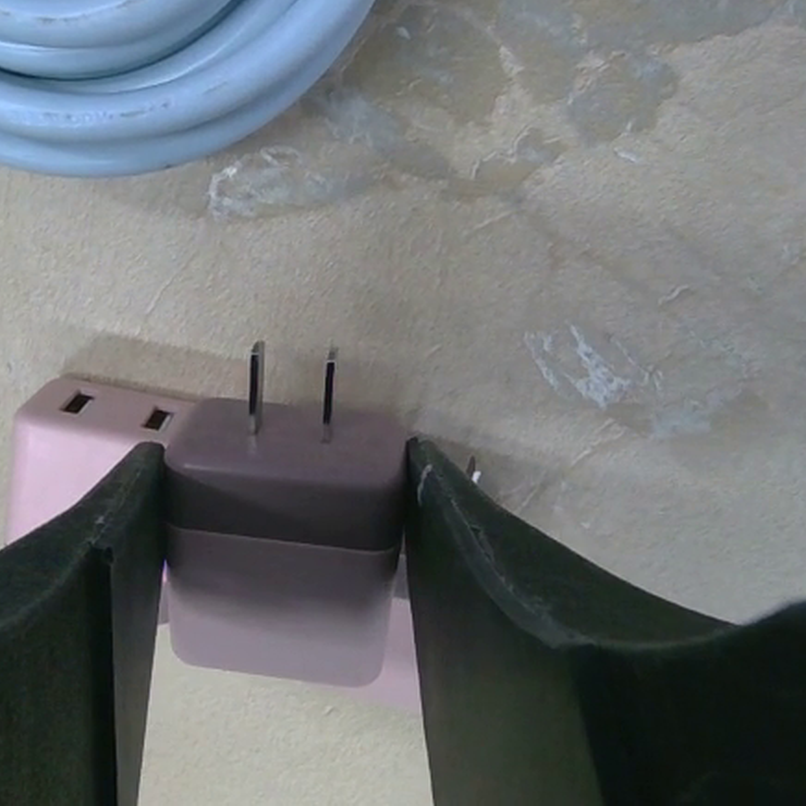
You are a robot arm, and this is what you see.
Query: Fingertips to the pink socket block at pixel (74, 446), what's the distance? No need to be exact. Use a full sentence.
Result: The pink socket block at pixel (74, 446) is located 5 centimetres from the end effector's fingertips.
Query: Check the distance from my fingertips to the pink plug at pixel (287, 474). No need to be exact. Use a full sentence.
Result: The pink plug at pixel (287, 474) is located 2 centimetres from the end effector's fingertips.
